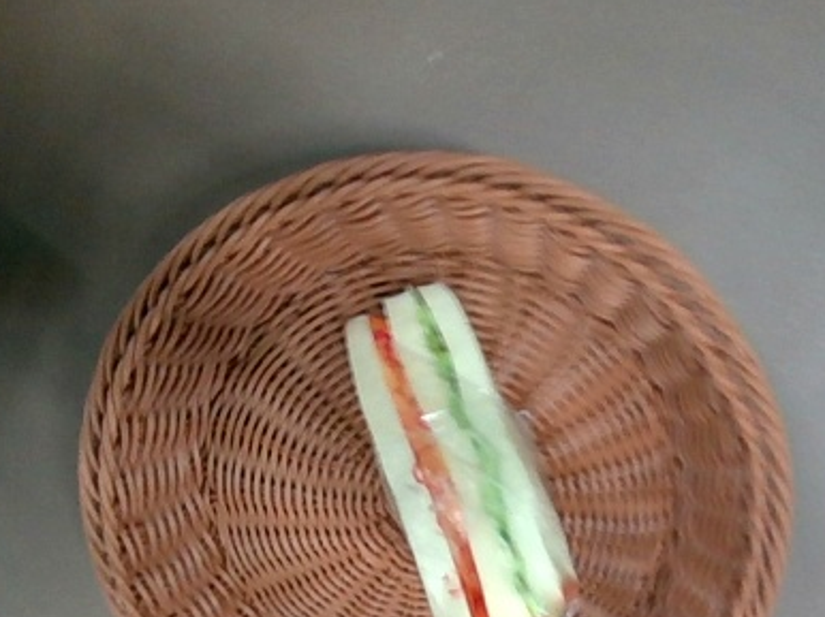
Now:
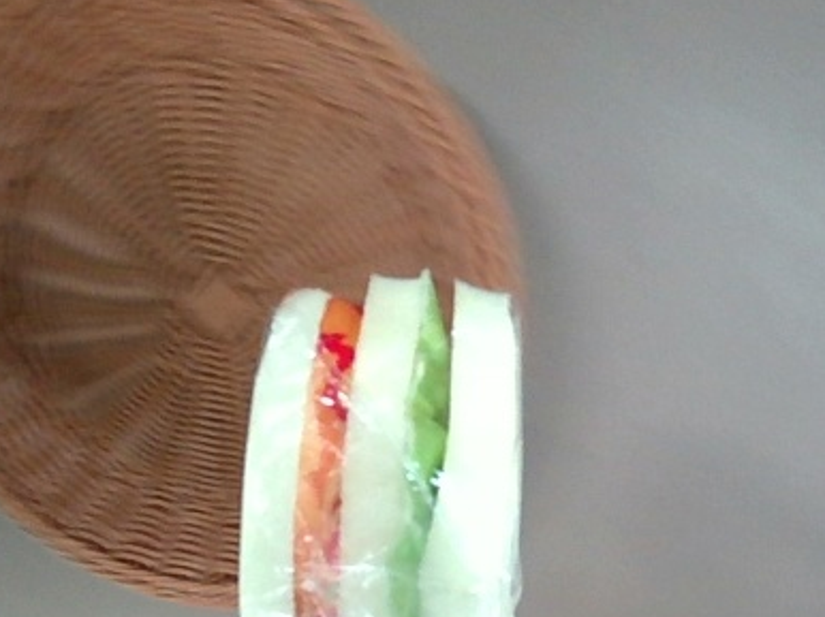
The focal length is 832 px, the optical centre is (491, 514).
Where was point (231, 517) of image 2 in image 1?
out of view
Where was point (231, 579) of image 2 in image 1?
out of view
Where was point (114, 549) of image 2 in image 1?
out of view
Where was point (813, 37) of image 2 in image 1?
out of view
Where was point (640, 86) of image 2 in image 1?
out of view
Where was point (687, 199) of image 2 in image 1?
out of view
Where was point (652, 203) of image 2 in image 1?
out of view
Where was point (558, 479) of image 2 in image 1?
out of view
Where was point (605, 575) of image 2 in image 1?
out of view
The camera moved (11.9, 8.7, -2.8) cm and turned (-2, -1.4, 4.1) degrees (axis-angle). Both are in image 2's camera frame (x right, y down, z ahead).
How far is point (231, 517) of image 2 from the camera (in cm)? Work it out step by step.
In image 1: out of view, so can't triangulate
Estimated depth ~ 44.4 cm
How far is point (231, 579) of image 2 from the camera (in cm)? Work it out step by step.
In image 1: out of view, so can't triangulate
Estimated depth ~ 42.6 cm
